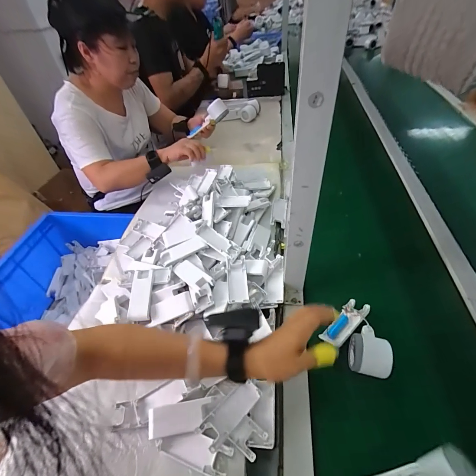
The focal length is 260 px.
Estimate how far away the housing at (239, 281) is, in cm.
53.9
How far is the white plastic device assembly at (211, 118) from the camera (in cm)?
89.7
